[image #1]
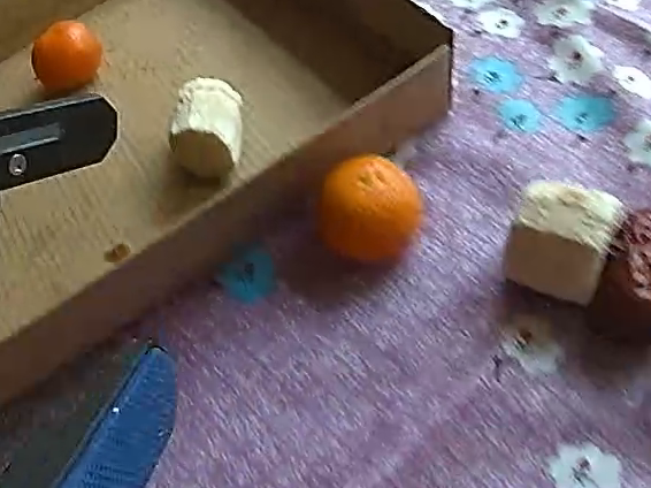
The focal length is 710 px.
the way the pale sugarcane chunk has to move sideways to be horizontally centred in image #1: left.
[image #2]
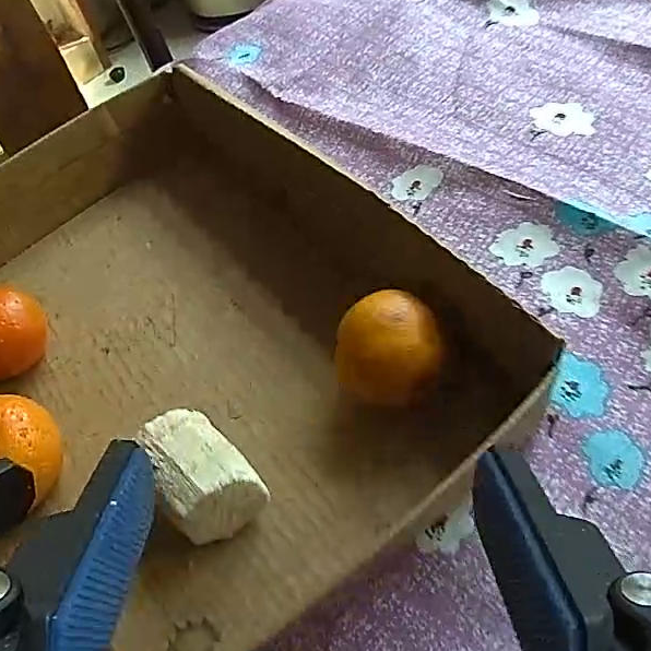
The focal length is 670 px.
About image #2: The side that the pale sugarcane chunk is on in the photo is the left.
